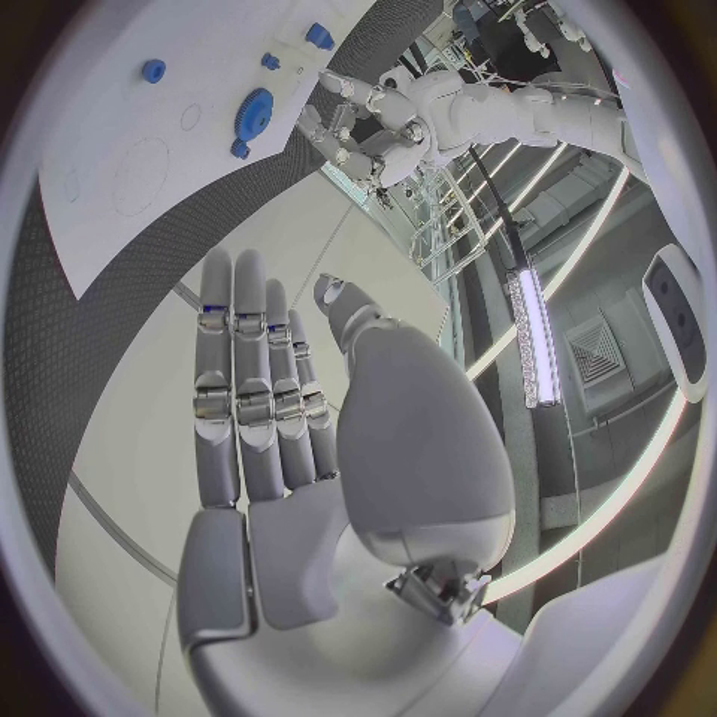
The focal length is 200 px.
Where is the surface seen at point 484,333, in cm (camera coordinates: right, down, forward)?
(153.4, -22.3, 202.9)

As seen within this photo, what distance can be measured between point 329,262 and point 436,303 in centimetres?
73.7

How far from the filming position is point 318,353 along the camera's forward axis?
3.322 feet

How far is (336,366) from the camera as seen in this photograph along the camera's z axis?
1.053 metres

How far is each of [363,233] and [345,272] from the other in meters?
0.211

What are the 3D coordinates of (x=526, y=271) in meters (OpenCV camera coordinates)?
(0.566, -0.226, 0.484)

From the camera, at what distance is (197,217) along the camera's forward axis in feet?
0.683

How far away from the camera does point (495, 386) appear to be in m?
1.860

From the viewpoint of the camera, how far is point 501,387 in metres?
1.785

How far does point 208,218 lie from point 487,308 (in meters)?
2.638

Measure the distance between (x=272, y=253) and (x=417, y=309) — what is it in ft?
2.847

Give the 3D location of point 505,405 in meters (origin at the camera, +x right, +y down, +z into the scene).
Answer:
(1.569, 0.389, 1.688)

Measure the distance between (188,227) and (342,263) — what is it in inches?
33.87

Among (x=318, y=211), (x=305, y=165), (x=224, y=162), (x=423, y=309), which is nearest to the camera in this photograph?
(x=224, y=162)

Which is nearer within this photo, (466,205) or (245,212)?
(245,212)

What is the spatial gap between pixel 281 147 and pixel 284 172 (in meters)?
0.112

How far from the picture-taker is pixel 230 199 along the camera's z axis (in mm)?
260

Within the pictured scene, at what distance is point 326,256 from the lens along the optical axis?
0.973 m

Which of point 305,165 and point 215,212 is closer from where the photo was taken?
point 215,212

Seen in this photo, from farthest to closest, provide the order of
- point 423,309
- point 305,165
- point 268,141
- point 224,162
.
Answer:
1. point 423,309
2. point 305,165
3. point 268,141
4. point 224,162

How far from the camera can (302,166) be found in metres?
0.460

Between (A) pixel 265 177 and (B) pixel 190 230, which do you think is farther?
(A) pixel 265 177

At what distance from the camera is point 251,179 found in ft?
0.917
